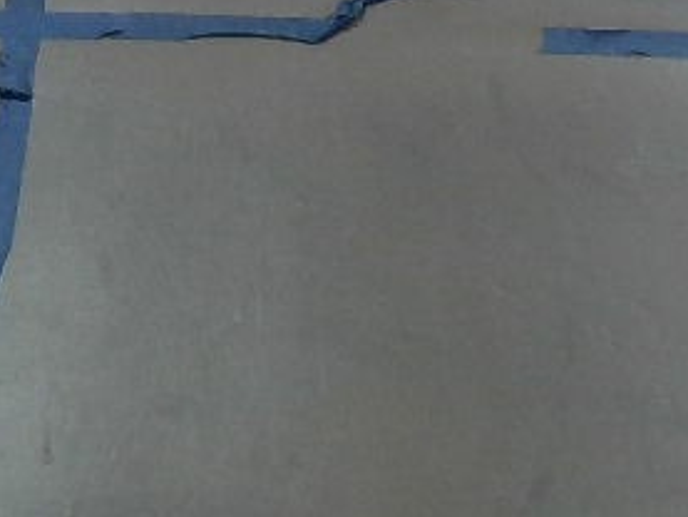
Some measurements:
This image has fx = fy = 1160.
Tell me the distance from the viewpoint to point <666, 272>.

26.7 centimetres

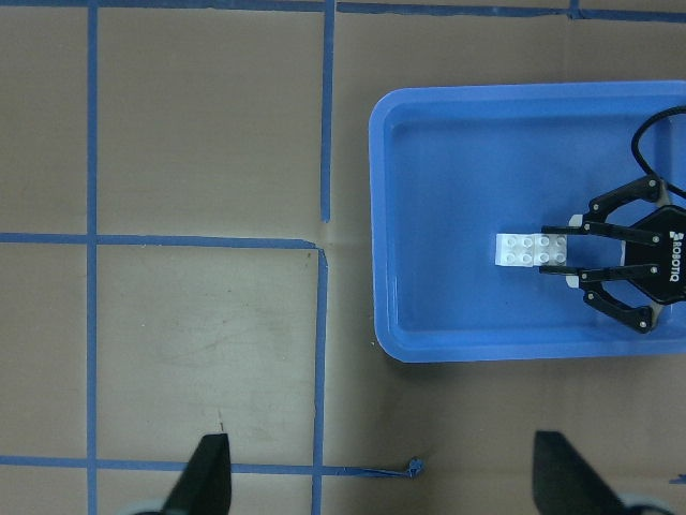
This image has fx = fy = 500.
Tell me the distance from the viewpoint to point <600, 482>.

11.5 centimetres

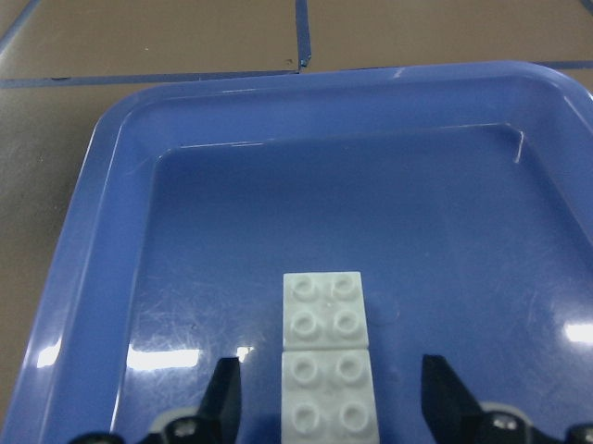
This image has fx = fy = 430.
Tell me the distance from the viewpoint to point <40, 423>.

13.9 centimetres

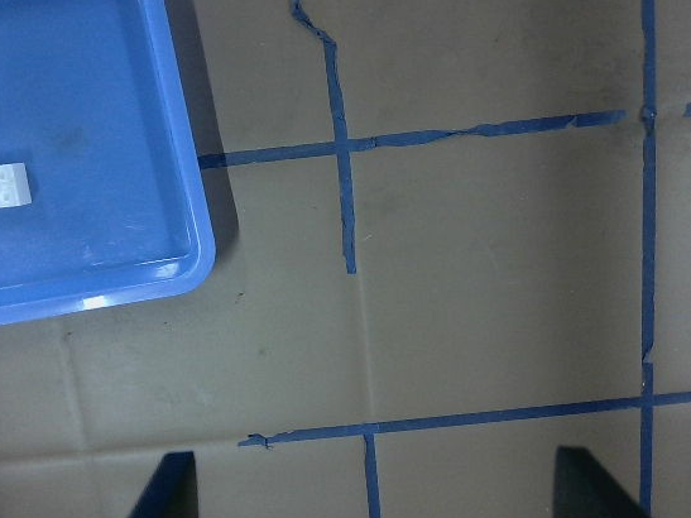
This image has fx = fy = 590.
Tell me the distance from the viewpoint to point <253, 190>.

46.1 centimetres

